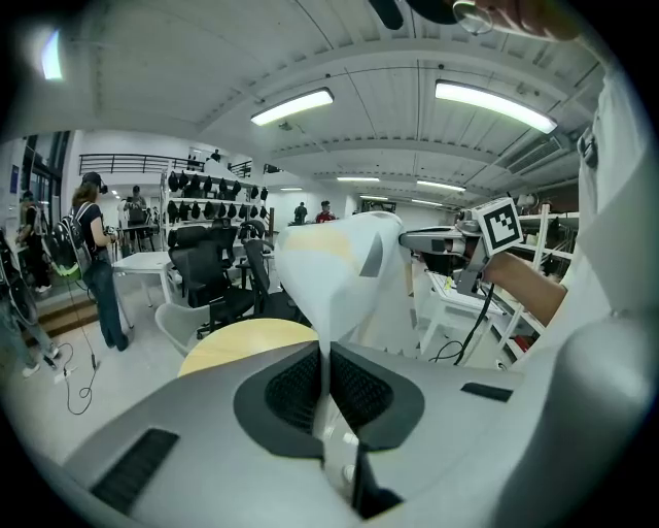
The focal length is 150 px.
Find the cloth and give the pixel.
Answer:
(331,267)

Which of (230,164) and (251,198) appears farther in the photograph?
(230,164)

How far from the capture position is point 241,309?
121.4 cm

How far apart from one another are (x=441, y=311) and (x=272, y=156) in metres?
4.660

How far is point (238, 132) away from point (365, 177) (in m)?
3.295

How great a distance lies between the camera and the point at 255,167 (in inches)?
128.98

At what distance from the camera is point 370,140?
2.511 m

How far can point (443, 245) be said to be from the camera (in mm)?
206

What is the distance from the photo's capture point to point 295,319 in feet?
3.734

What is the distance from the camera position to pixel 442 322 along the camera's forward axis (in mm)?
1151

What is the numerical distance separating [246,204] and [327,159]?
2498mm

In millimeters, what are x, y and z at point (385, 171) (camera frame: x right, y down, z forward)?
(1751, -2757, 4118)

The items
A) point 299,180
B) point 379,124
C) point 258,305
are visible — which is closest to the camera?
point 258,305

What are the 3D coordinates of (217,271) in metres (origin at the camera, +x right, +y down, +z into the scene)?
(-1.182, 0.092, 1.473)

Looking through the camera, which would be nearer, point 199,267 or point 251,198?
point 199,267

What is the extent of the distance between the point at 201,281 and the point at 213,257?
0.996 feet

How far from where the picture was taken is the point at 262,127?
7.330 feet

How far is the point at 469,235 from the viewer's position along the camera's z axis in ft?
0.602
